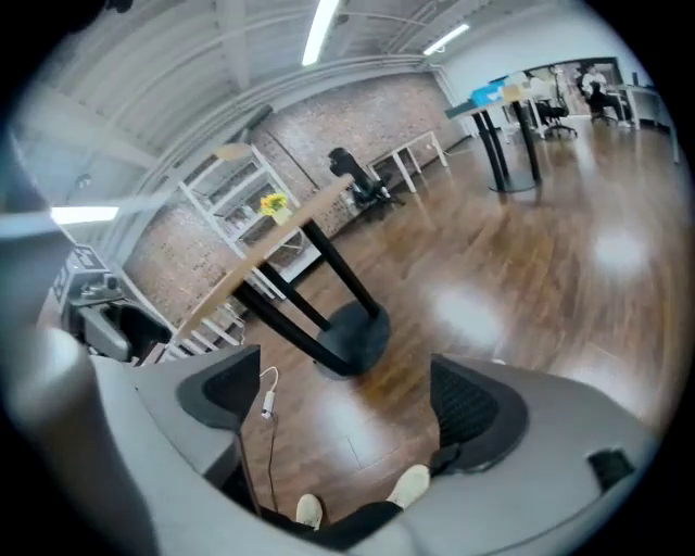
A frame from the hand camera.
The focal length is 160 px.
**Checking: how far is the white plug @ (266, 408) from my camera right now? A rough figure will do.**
86 cm

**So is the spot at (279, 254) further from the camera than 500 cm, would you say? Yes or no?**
no

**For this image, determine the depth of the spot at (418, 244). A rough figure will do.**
135 cm

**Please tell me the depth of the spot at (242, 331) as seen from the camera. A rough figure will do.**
229 cm

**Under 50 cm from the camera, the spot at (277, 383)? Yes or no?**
no

